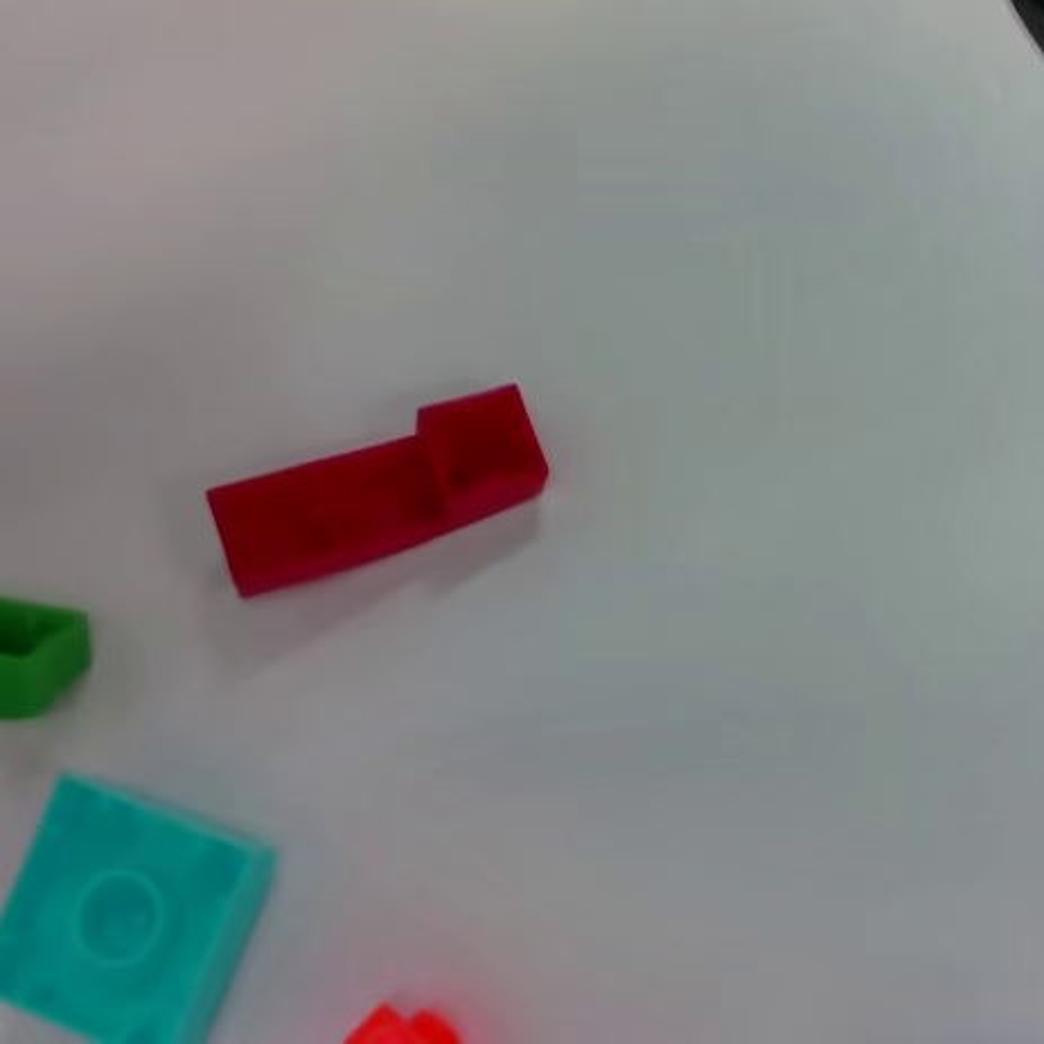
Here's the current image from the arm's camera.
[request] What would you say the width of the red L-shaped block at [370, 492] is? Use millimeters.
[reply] 17mm or so.
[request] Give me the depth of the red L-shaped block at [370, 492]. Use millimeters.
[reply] It's 209mm away.
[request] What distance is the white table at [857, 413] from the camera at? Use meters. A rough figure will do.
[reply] The white table at [857, 413] sits about 0.21m away.
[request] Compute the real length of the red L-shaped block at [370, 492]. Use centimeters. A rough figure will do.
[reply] My estimate is 5cm.
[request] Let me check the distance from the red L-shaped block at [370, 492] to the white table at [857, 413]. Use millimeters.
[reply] They're about 76mm apart.
